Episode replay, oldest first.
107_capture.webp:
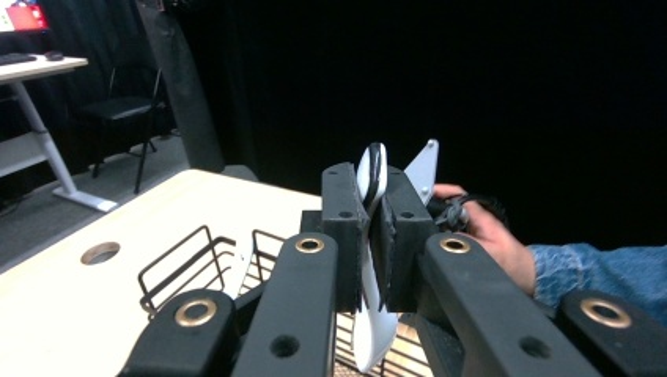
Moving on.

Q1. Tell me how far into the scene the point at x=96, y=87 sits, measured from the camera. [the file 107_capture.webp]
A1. 2.08 metres

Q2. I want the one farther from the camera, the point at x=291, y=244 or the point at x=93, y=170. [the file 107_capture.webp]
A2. The point at x=93, y=170

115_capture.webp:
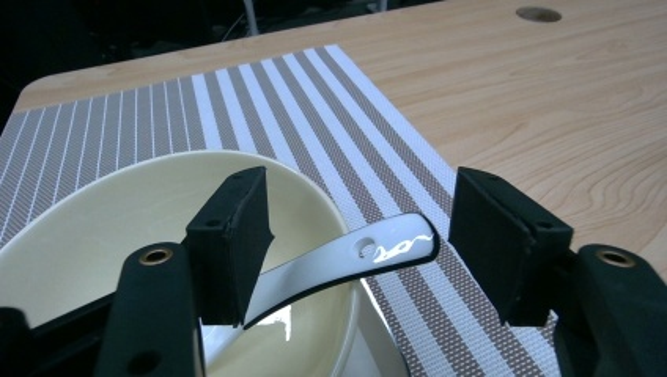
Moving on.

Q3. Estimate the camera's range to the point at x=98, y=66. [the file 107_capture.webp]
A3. 2.07 metres

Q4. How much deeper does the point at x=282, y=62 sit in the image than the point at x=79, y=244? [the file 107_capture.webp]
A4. 0.68 metres

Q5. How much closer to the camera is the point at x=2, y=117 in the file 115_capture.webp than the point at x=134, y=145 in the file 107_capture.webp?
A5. 1.14 metres

